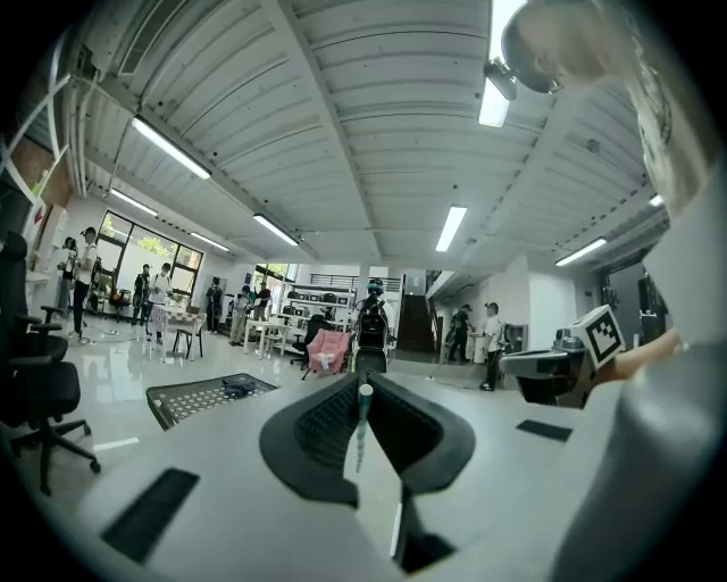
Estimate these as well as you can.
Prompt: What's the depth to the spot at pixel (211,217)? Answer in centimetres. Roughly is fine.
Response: 299 centimetres.

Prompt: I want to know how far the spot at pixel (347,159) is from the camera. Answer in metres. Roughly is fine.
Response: 1.56 metres.

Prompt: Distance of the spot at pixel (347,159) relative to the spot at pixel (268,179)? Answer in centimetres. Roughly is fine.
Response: 136 centimetres.

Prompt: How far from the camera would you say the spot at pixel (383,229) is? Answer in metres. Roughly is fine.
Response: 2.85 metres.

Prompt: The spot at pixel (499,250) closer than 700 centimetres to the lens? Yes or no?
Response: Yes.

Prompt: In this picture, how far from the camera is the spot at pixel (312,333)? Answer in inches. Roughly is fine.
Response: 147 inches.

